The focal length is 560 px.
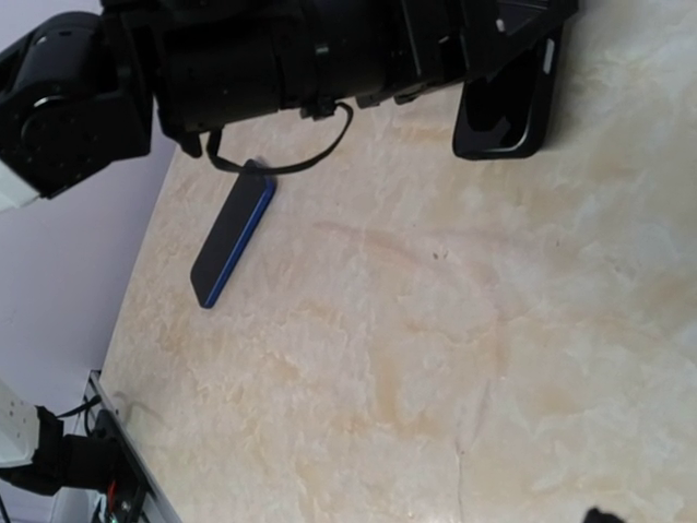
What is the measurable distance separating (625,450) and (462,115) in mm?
203

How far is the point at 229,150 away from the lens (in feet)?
2.032

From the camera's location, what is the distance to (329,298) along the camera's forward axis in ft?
1.317

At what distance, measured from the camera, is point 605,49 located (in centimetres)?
27.8

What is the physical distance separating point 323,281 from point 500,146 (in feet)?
0.568

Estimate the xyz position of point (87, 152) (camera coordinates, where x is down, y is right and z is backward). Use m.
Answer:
(-0.049, -0.116, -0.233)

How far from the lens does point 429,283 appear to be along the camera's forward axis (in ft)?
1.090

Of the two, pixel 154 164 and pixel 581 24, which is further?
pixel 154 164

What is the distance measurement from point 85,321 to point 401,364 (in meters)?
0.611

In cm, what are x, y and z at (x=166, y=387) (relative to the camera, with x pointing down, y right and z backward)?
(13.5, -19.5, -57.5)

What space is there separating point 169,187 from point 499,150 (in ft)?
1.828

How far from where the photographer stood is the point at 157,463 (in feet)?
1.790

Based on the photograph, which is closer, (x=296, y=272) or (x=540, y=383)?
(x=540, y=383)

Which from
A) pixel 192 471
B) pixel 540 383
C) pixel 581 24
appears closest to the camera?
pixel 540 383

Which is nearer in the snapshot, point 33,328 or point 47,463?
point 47,463

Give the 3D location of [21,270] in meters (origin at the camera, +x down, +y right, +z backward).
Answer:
(0.012, -0.454, -0.706)

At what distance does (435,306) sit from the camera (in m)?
0.324

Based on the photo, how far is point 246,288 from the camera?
49.9 cm

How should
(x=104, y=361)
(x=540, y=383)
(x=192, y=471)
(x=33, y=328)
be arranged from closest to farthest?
(x=540, y=383)
(x=192, y=471)
(x=33, y=328)
(x=104, y=361)

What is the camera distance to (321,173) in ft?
1.501

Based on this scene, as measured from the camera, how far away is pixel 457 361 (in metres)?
0.300

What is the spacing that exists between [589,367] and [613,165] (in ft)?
0.327

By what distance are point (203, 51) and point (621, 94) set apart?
0.207 m
